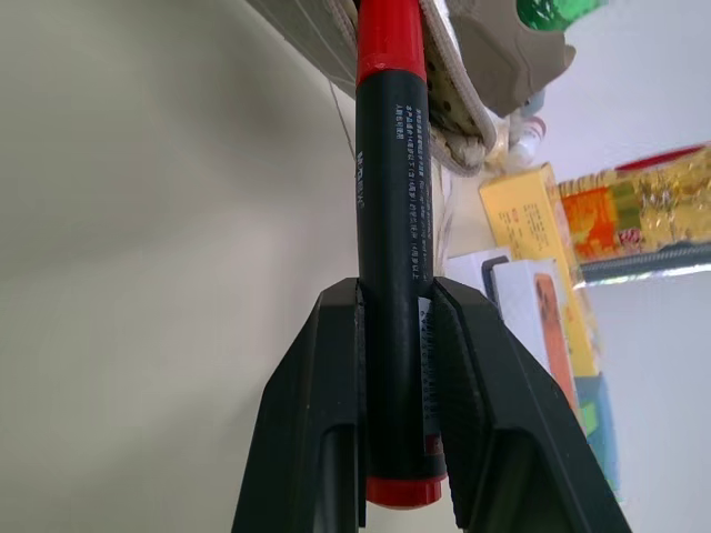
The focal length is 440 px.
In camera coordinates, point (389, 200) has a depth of 92 millimeters.
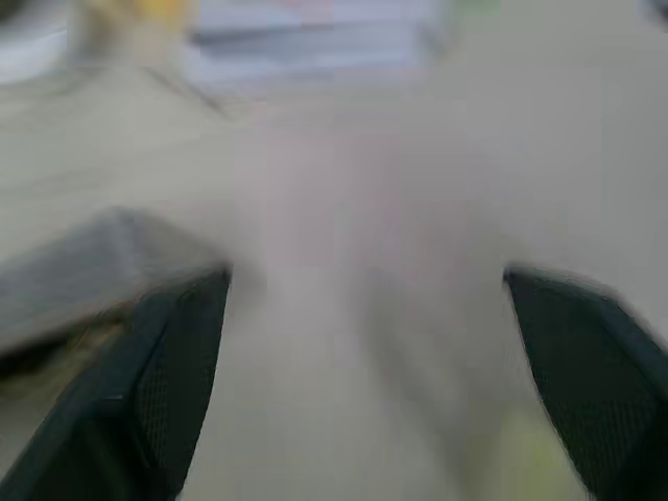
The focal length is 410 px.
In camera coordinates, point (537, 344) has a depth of 87 millimeters.
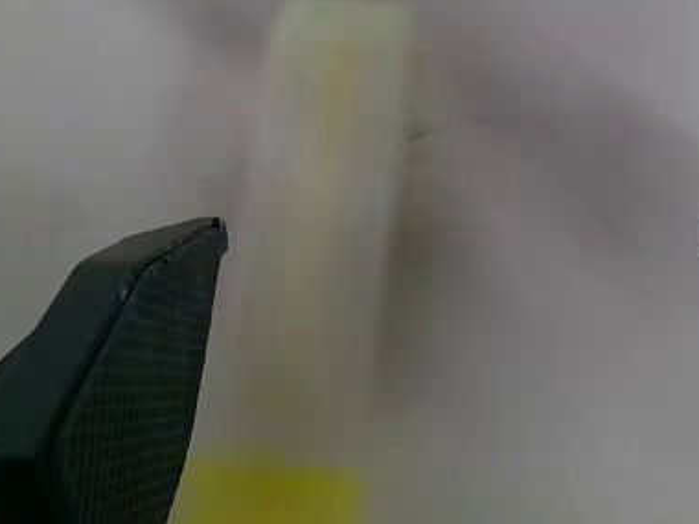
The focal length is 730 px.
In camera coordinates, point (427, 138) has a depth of 130 millimeters.
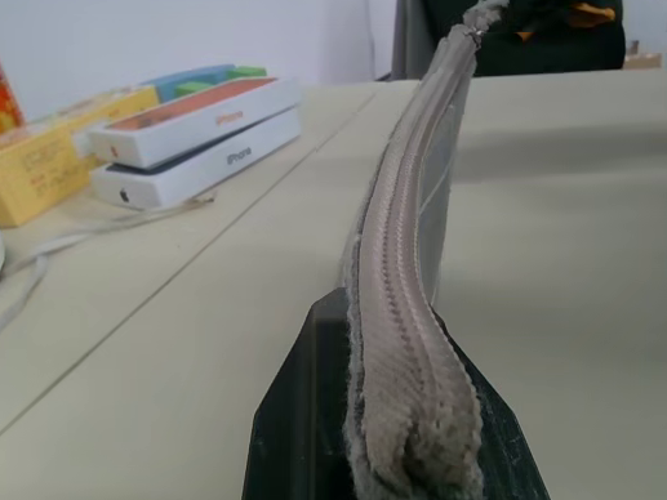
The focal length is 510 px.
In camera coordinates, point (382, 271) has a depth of 68 millimeters.
